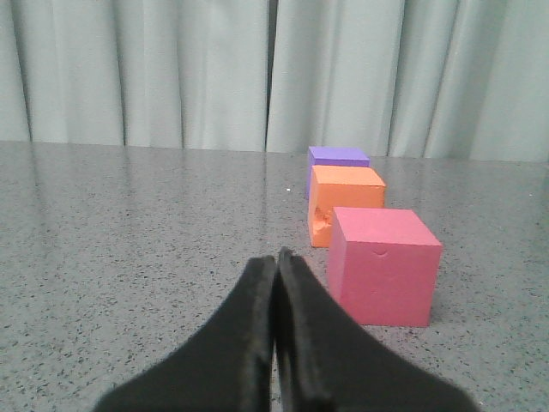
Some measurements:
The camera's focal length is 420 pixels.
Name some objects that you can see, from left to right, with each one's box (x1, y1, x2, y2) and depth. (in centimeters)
1. white curtain: [0, 0, 549, 161]; 69.0 cm
2. purple block: [306, 147, 370, 198]; 46.7 cm
3. orange block: [308, 165, 386, 247]; 36.2 cm
4. pink block: [328, 207, 443, 327]; 26.1 cm

